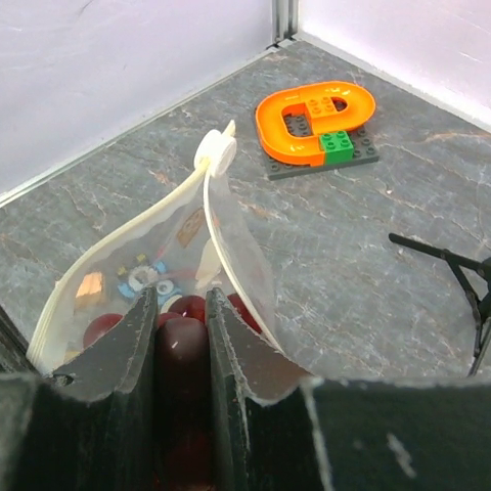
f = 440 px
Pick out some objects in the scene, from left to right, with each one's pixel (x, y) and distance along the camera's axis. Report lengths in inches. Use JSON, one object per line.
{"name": "orange toy track", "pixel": [333, 106], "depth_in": 21.1}
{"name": "green toy block", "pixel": [338, 146], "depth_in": 19.6}
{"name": "gray building block baseplate", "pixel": [364, 151], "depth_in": 20.2}

